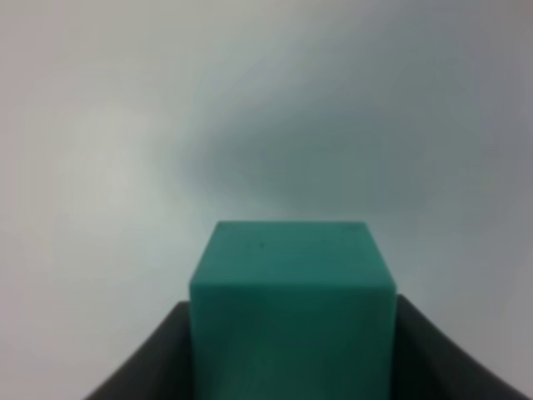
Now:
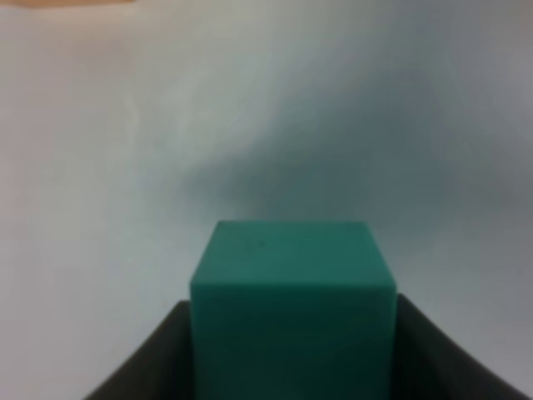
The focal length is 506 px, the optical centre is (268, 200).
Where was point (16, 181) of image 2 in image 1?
out of view
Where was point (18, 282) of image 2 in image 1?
out of view
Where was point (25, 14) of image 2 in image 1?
out of view
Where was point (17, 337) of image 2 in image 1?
out of view
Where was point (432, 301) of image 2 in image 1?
out of view
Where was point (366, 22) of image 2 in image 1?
out of view
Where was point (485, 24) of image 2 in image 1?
out of view
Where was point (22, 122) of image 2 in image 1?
out of view
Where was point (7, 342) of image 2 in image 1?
out of view
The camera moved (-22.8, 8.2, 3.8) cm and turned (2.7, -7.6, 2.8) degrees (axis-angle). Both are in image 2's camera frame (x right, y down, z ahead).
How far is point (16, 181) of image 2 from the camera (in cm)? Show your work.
In image 1: out of view, so can't triangulate
Estimated depth: about 21.6 cm
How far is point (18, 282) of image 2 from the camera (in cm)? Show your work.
In image 1: out of view, so can't triangulate
Estimated depth: about 22.6 cm
